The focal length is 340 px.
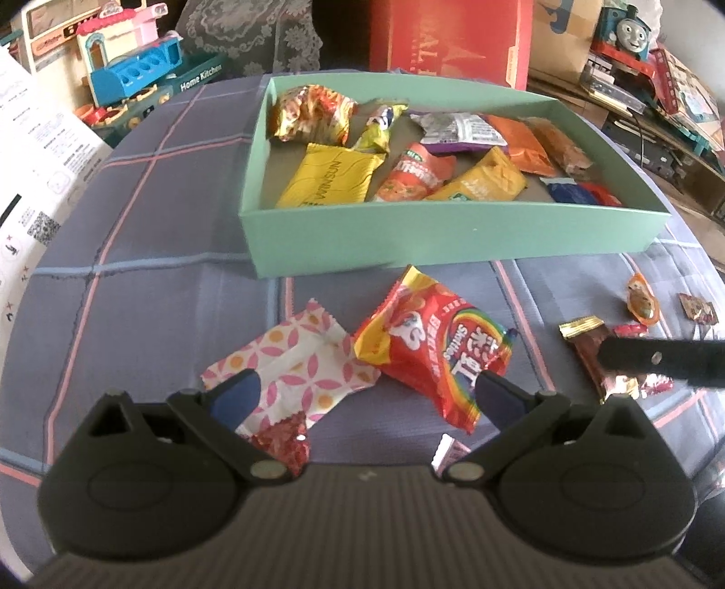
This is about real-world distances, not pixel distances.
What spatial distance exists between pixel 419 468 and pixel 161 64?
981 millimetres

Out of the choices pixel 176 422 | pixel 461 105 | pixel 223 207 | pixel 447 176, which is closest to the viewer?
pixel 176 422

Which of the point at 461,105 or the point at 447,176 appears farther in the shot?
the point at 461,105

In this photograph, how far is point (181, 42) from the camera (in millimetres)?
751

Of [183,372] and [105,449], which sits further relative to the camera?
[183,372]

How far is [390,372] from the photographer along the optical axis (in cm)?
16.8

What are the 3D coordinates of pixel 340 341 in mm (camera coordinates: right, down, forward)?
(-14, 28, 187)

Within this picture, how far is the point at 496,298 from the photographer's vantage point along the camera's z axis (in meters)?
0.223

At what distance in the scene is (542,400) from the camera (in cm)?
8.9

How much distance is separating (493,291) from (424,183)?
10.8cm

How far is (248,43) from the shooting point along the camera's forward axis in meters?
0.758

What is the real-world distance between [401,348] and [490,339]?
0.064 m

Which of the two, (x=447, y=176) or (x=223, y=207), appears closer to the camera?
(x=223, y=207)

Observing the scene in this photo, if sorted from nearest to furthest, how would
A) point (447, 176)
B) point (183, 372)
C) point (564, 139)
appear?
point (183, 372)
point (447, 176)
point (564, 139)

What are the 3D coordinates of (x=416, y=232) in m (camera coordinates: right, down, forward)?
(0.031, -0.036, 0.205)

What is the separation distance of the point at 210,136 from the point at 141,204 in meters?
0.125

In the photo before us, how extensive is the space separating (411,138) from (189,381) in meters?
0.306

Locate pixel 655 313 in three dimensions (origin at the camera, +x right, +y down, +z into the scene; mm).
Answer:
(246, 19, 207)

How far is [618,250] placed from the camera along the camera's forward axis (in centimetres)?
26.0

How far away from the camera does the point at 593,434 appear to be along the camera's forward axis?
6.3cm

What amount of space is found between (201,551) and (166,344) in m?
0.179

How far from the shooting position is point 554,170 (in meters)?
0.310

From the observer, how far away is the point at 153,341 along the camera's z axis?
18.3 centimetres
